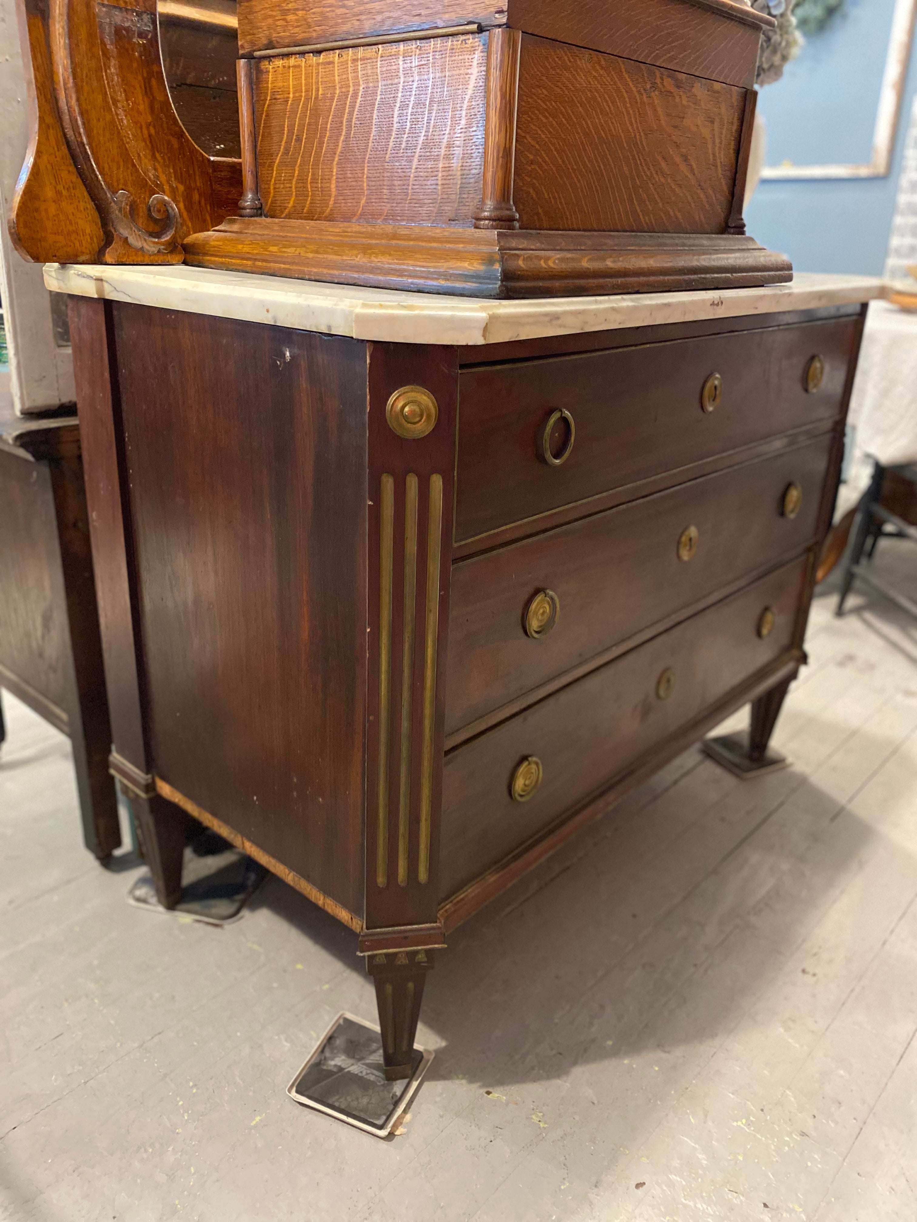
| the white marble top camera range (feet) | 5 |
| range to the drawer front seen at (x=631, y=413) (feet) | 6 |
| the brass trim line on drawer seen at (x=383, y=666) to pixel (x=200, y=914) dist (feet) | 3 |
